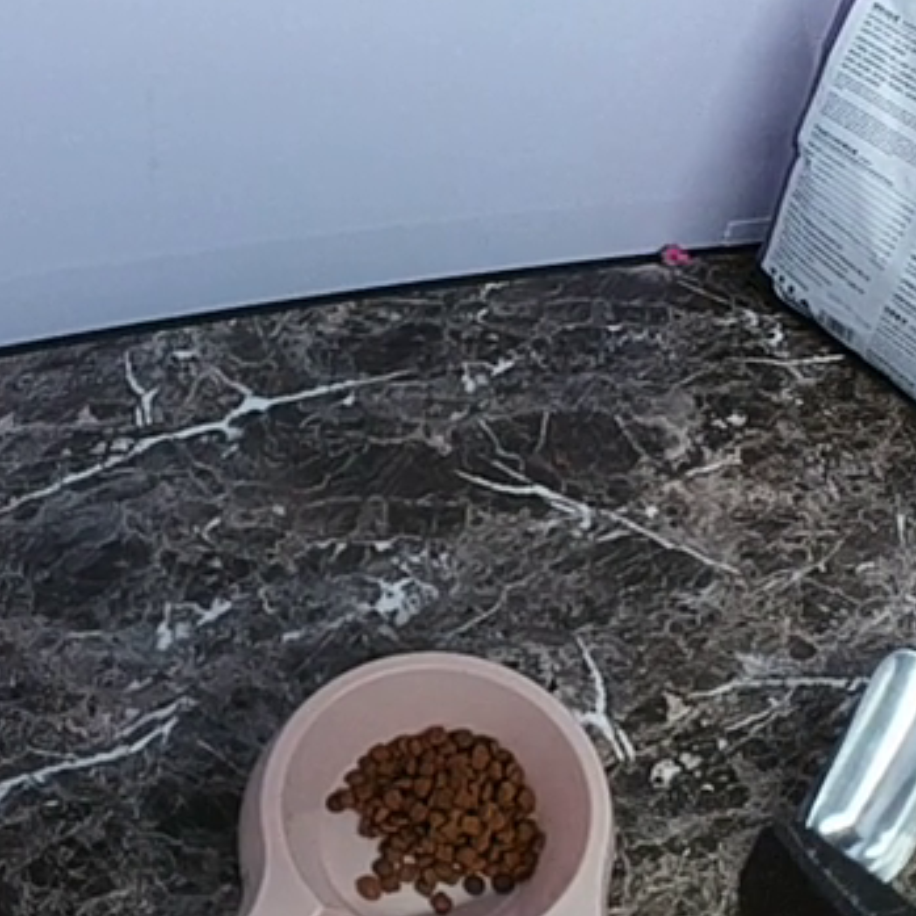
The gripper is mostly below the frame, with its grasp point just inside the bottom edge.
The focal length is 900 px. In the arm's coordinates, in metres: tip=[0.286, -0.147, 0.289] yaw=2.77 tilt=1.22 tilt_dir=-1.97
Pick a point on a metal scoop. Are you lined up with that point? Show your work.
Metal scoop: at (875, 799)
Going straight down, the gripper lands: below the picture
Gap right in the picture ≈ 0.235 m
Gap up in the picture ≈ 0.094 m
Picture right, in the arm's axes = (cos(yaw), sin(yaw)) = (cos(2.77), sin(2.77)) = (-0.932, 0.363)
Picture up, in the arm's axes = (-sin(yaw), cos(yaw)) = (-0.363, -0.932)
Move = gap right · picture right + gap up · picture up = 0.235 · (-0.932, 0.363) + 0.094 · (-0.363, -0.932) = (-0.253, -0.002) m
New position = tip + move = (0.286, -0.147) + (-0.253, -0.002) = (0.033, -0.149) m
Length of the move = √((-0.253)² + (-0.002)²) = 0.253 m
Lined up (within 0.02 m)? 0.253 ≥ 0.02, so no
